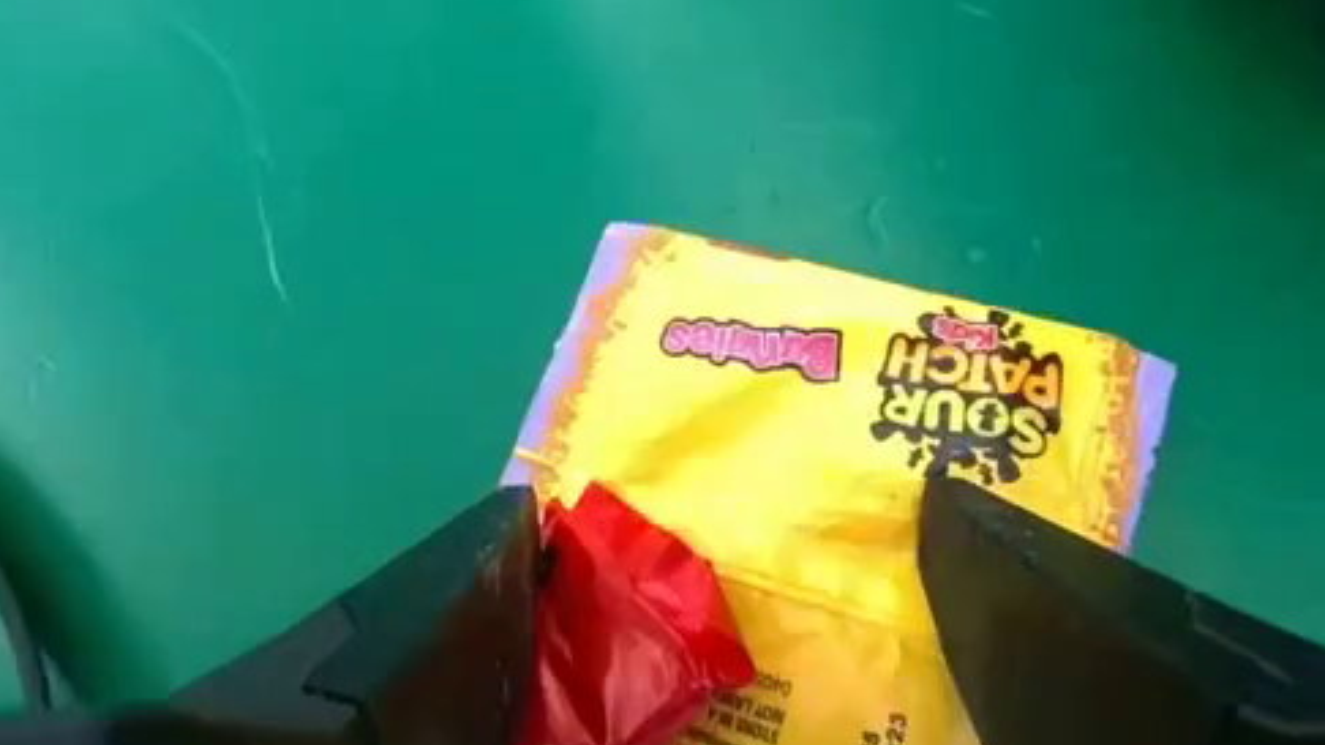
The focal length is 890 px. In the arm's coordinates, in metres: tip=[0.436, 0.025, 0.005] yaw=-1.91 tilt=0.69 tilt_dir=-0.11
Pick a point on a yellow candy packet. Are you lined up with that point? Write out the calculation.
Yellow candy packet: pixel (767, 386)
Spot straight below the gripper: (731, 526)
Offset right in the picture ≈ 0.005 m
Offset up in the picture ≈ 0.018 m
Picture right, in the arm's axes = (cos(yaw), sin(yaw)) = (cos(-1.91), sin(-1.91)) = (-0.333, -0.943)
Picture up, in the arm's axes = (-sin(yaw), cos(yaw)) = (0.943, -0.333)
Move = offset right · picture right + offset up · picture up = 0.005 · (-0.333, -0.943) + 0.018 · (0.943, -0.333) = (0.015, -0.011) m
New position = tip + move = (0.436, 0.025) + (0.015, -0.011) = (0.451, 0.014) m
Length of the move = √(0.015² + (-0.011)²) = 0.019 m
Lined up (within 0.02 m)? 0.019 < 0.02, so yes
